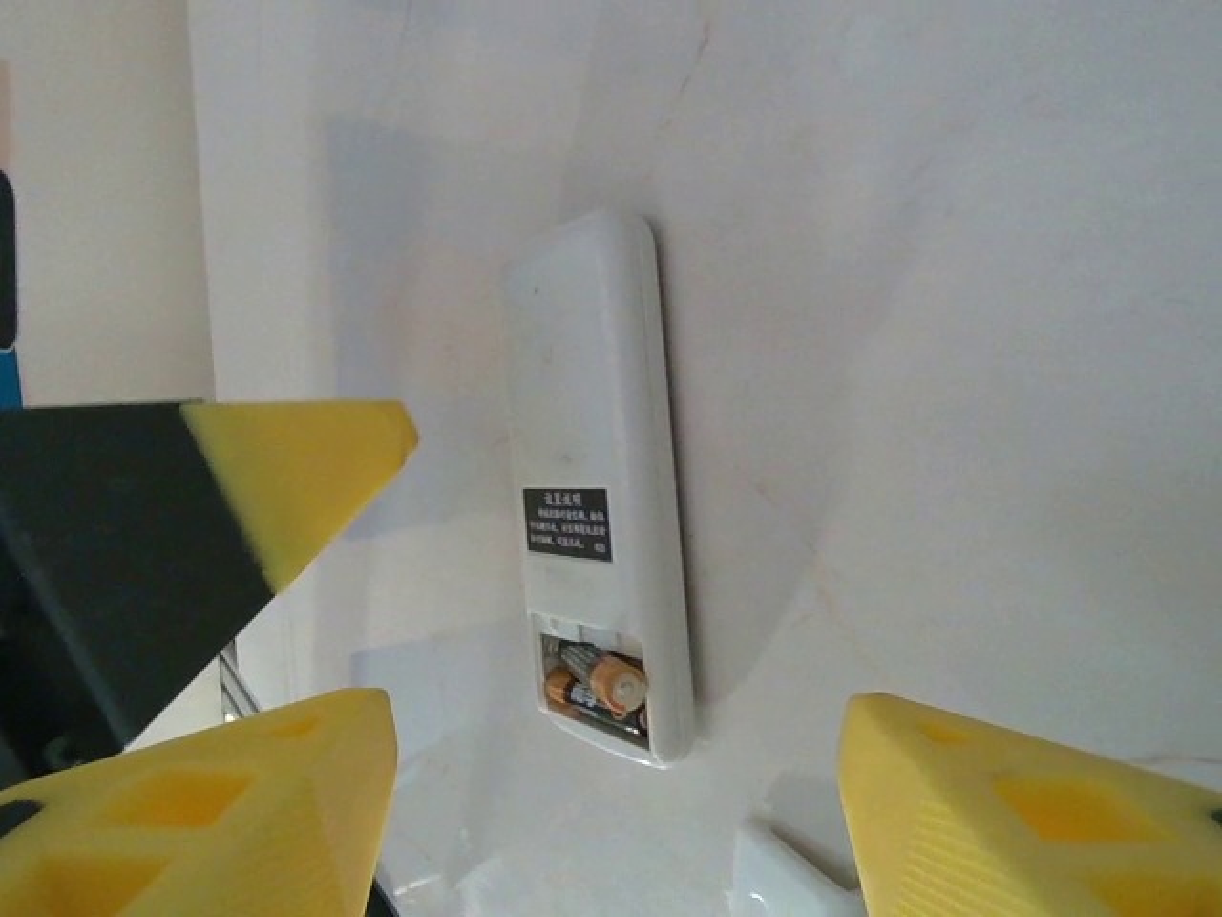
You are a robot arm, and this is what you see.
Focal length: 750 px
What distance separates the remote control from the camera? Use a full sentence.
In this image, the depth of the remote control is roughly 179 mm.
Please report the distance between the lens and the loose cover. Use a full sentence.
The loose cover sits 157 mm from the camera.
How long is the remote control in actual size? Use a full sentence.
A ruler laid along the remote control would read about 130 mm.
